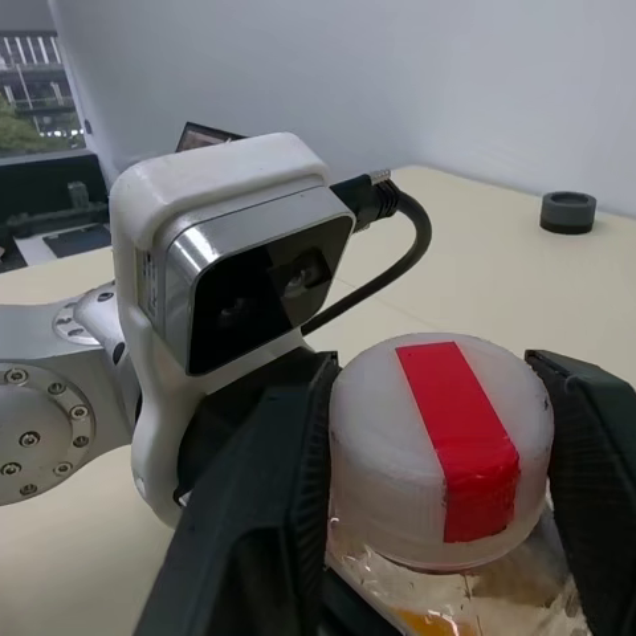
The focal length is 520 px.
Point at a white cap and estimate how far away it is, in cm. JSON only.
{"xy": [443, 416], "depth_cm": 8.3}
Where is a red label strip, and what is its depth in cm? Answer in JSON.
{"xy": [478, 456], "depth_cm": 7.6}
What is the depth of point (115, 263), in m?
0.126
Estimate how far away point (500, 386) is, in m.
0.089
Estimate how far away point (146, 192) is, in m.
0.111
